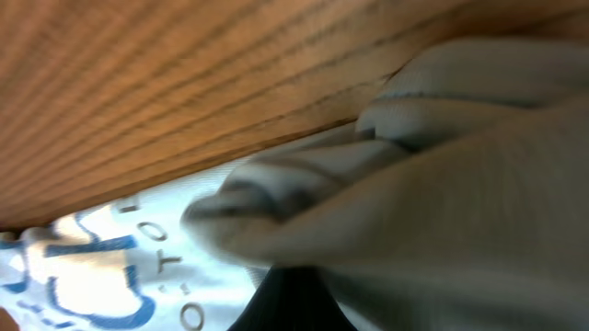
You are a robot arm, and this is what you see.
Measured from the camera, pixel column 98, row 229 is 16 centimetres away.
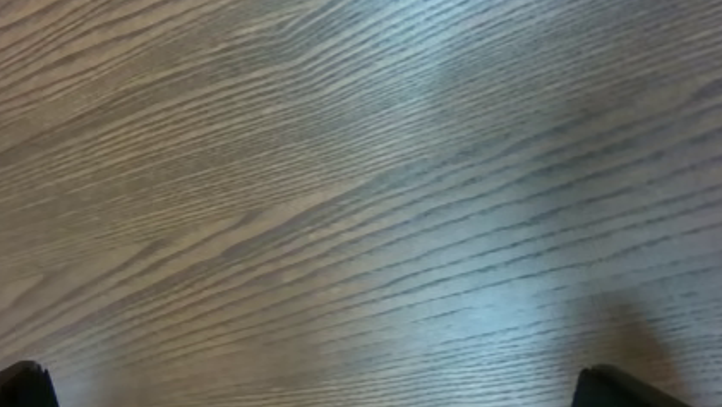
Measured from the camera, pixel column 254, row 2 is 28 centimetres away.
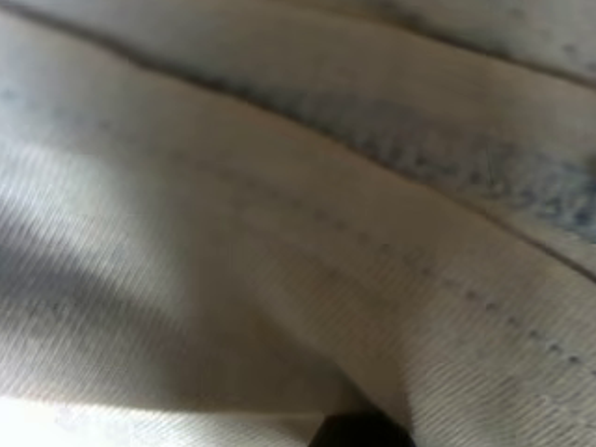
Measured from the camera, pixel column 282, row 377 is 9 centimetres away.
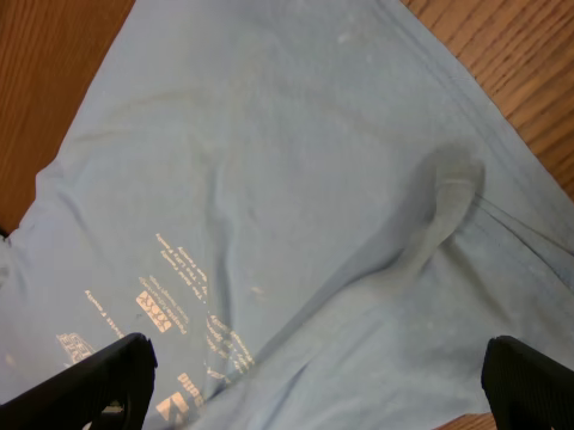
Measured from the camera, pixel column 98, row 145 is 35 centimetres away.
